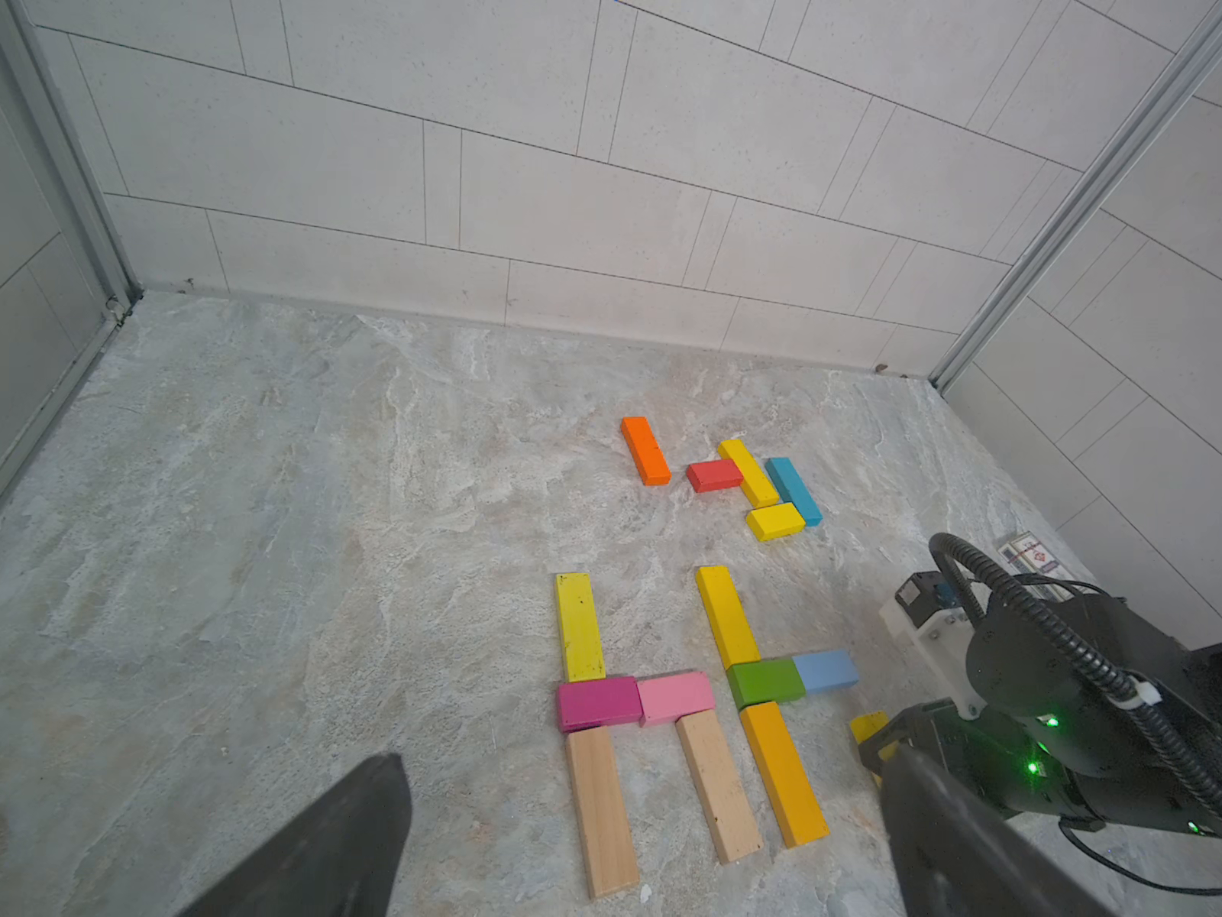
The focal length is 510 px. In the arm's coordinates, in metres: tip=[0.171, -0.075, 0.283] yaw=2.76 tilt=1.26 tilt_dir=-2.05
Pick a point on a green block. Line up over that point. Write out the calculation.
Green block: at (766, 682)
Spot straight below the gripper: below the image
Gap right in the image ≈ 0.178 m
Gap up in the image ≈ 0.151 m
Image right, in the arm's axes = (cos(yaw), sin(yaw)) = (cos(2.76), sin(2.76)) = (-0.928, 0.372)
Image up, in the arm's axes = (-sin(yaw), cos(yaw)) = (-0.372, -0.928)
Move = gap right * image right + gap up * image up = 0.178 * (-0.928, 0.372) + 0.151 * (-0.372, -0.928) = (-0.221, -0.074) m
Target = tip + move = (0.171, -0.075) + (-0.221, -0.074) = (-0.050, -0.149) m
Distance to move = sqrt((-0.221)^2 + (-0.074)^2) = 0.233 m
Already lined up (within 0.02 m)? 0.233 >= 0.02, so no
